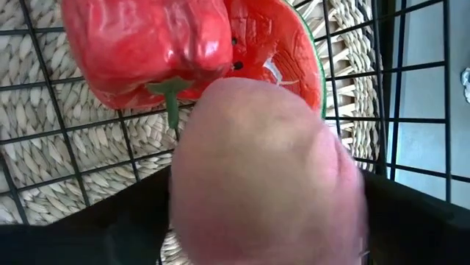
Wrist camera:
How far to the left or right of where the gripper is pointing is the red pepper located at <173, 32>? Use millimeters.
33mm left
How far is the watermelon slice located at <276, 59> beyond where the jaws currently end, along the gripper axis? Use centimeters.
approximately 3.6cm
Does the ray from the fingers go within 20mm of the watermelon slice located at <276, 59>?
no
